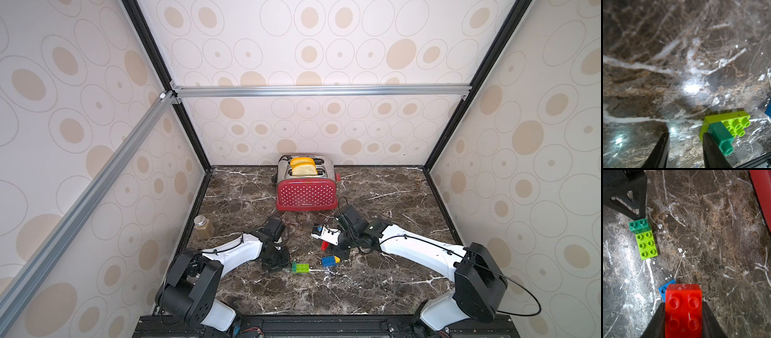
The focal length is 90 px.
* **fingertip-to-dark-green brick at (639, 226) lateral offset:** 0.08 m to the left.
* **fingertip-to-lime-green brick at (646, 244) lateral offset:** 0.07 m to the left.
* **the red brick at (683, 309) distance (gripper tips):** 0.02 m.
